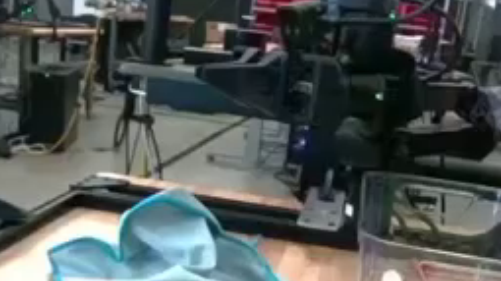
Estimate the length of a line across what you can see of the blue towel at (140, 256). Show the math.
Physical size ≈ 20.7 cm
Opposite edges: (54, 249), (271, 268)
Size in the image = sqrt((271 - 54)^2 + (268 - 249)^2) = 218 px
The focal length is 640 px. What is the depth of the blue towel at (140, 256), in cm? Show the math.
Distance = focal length * physical size / size in the image = 640 * 20.7 / 218 = 60.8 cm
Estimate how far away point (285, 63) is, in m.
0.61
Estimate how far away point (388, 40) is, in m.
0.67
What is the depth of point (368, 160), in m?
0.74
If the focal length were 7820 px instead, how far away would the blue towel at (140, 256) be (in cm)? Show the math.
Distance = focal length * physical size / size in the image = 7820 * 20.7 / 218 = 742.5 cm
